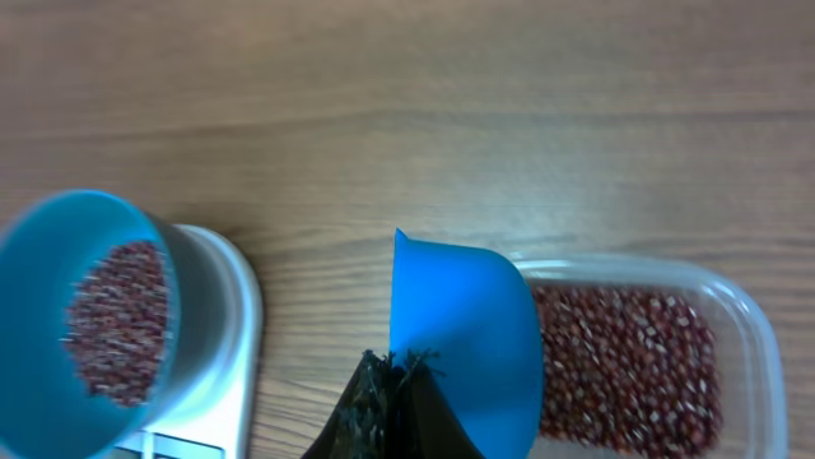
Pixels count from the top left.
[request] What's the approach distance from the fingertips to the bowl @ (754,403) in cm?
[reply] 6.8
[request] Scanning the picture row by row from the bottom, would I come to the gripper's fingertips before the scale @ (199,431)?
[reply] no
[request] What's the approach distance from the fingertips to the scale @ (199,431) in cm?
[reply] 14.3
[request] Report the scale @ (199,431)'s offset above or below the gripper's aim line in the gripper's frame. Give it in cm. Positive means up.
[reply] -19.6
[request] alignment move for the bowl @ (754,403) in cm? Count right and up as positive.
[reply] [16.2, -8.2]
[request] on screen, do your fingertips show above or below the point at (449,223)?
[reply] below
